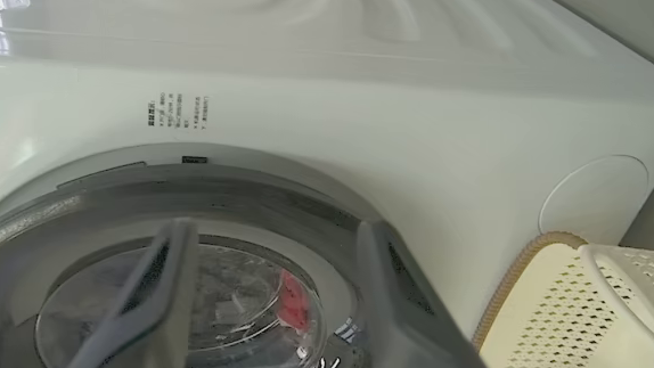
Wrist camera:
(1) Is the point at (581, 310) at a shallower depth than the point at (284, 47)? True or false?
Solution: false
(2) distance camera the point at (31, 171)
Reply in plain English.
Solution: The point at (31, 171) sits 0.422 m from the camera.
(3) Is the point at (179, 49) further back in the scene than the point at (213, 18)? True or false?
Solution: false
